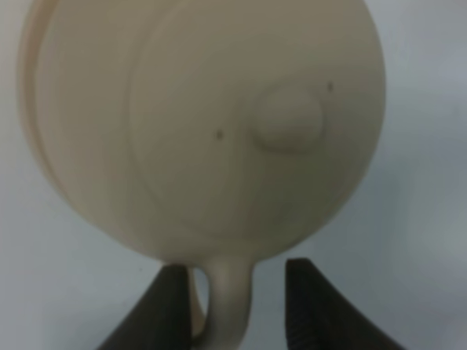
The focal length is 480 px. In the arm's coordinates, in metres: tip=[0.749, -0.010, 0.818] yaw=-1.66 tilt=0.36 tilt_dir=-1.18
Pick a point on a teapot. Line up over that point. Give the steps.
Teapot: pixel (202, 107)
Where the gripper would land: (228, 280)
Gap right in the picture ≈ -0.004 m
Gap up in the picture ≈ 0.043 m
Picture right, in the arm's axes = (cos(yaw), sin(yaw)) = (cos(-1.66), sin(-1.66)) = (-0.089, -0.996)
Picture up, in the arm's axes = (-sin(yaw), cos(yaw)) = (0.996, -0.089)
Move = gap right · picture right + gap up · picture up = -0.004 · (-0.089, -0.996) + 0.043 · (0.996, -0.089) = (0.043, 0.000) m
New position = tip + move = (0.749, -0.010) + (0.043, 0.000) = (0.792, -0.010) m
Length of the move = √(0.043² + 0.000²) = 0.043 m
Lined up to begin with (within 0.02 m)? 0.043 ≥ 0.02, so no
